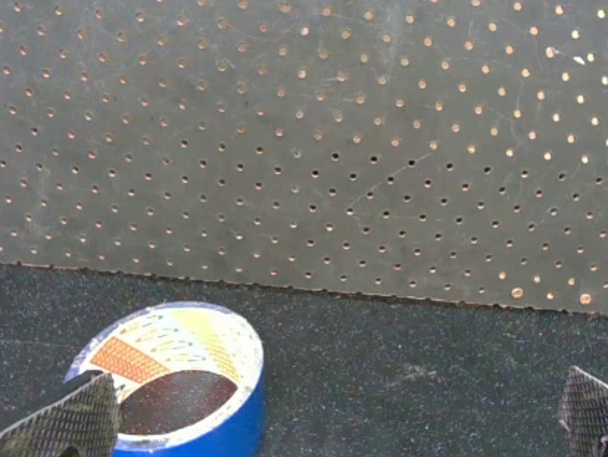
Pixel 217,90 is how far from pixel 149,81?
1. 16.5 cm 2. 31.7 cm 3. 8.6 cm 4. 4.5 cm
4. 4.5 cm
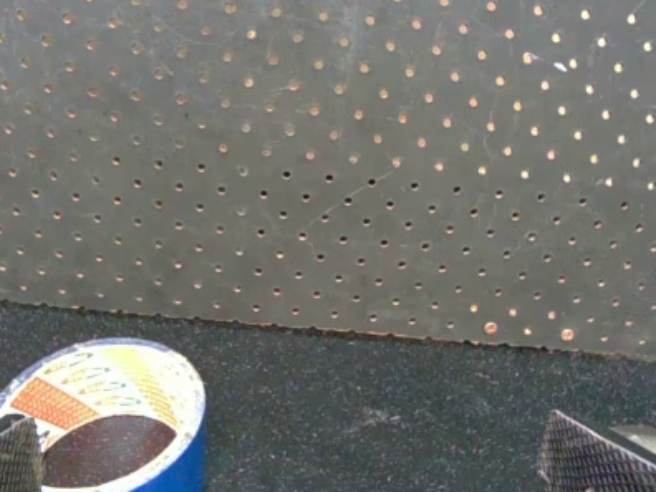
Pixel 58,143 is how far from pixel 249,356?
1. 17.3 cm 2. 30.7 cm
1. 17.3 cm
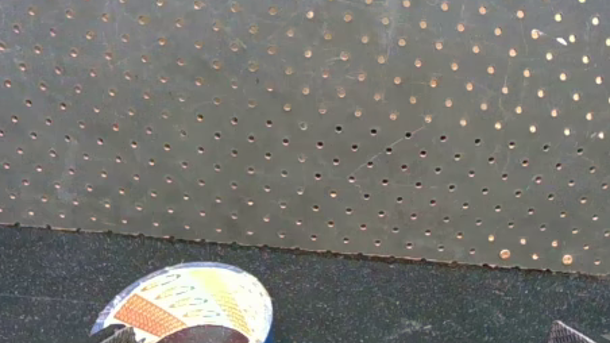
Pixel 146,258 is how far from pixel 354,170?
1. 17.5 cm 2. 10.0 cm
1. 17.5 cm
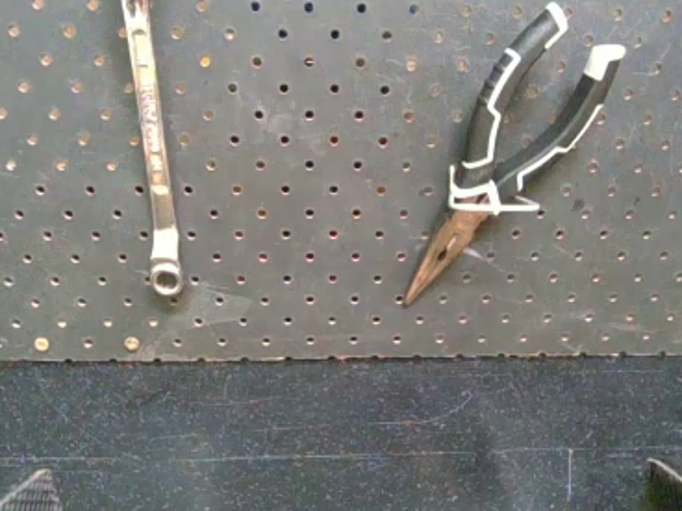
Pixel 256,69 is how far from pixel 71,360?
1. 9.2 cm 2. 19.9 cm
2. 19.9 cm
